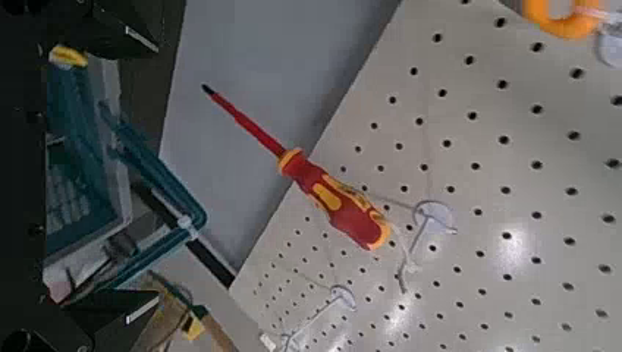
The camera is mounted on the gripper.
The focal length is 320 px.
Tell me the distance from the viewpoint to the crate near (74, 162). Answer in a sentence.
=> The camera sees the crate near (74, 162) at a depth of 35.7 cm.
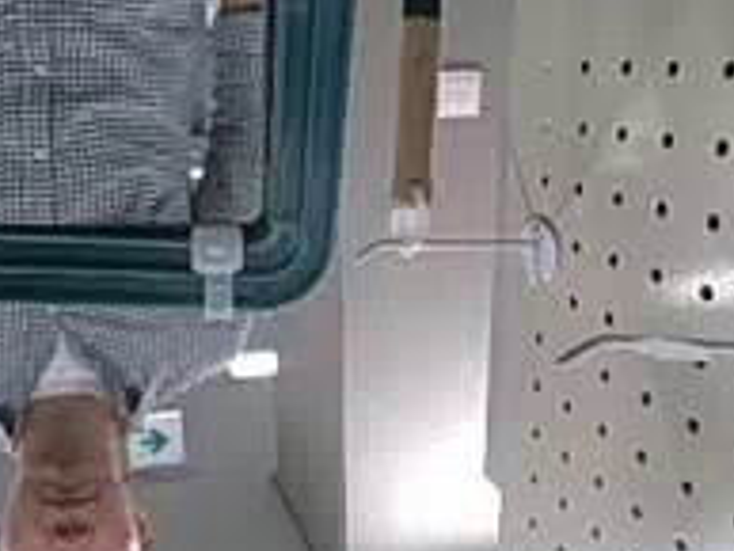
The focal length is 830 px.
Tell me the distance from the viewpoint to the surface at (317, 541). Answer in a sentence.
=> The camera sees the surface at (317, 541) at a depth of 275.6 cm.
